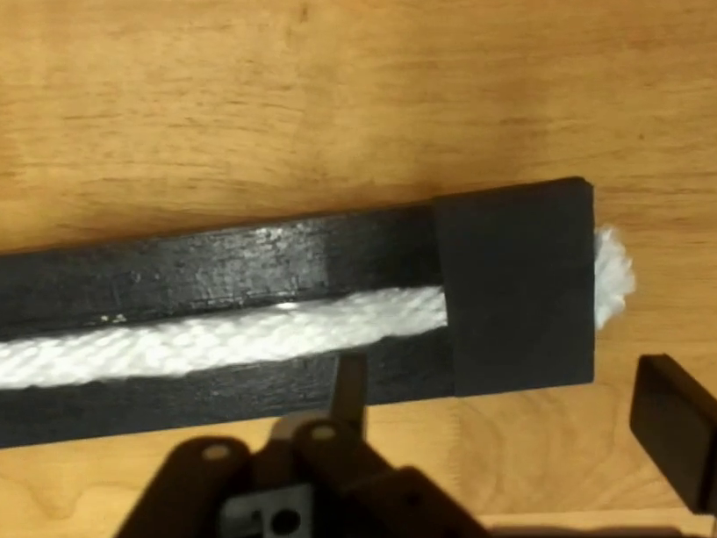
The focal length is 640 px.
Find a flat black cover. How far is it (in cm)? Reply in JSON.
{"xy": [518, 290], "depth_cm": 21.2}
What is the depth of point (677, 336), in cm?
27.6
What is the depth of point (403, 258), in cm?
20.8
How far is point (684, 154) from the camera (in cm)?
25.1
